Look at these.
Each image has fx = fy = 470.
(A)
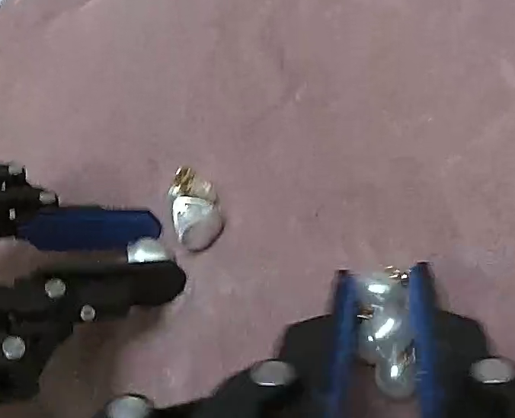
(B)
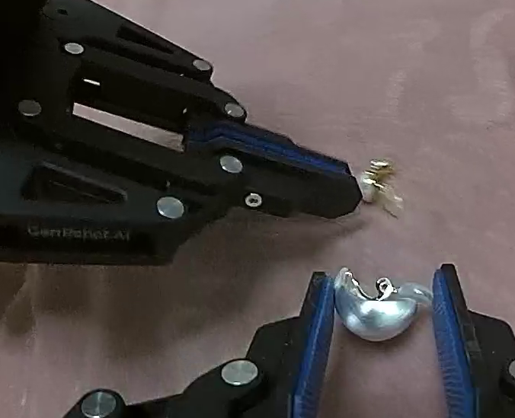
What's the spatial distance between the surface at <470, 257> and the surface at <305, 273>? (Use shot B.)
5.7 centimeters
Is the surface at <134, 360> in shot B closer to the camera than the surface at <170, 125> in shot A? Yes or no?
Yes
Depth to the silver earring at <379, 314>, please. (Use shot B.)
12.2 centimeters
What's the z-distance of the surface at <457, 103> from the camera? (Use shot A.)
13.9 centimeters
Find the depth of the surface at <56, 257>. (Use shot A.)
20.6 centimeters
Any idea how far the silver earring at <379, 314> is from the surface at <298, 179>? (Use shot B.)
5.3 centimeters
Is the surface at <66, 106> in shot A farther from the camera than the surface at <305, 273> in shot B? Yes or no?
Yes
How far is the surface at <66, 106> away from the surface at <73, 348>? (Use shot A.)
15.9 centimeters
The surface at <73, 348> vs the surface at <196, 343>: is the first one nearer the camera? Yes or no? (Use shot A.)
No
